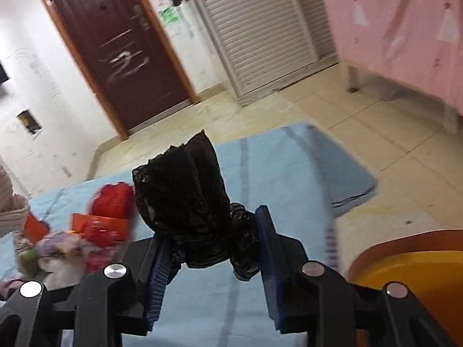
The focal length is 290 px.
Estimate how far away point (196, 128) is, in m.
2.357
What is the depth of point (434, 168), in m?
1.001
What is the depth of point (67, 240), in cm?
28.4
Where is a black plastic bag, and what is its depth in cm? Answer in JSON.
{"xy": [183, 200], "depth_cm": 10.0}
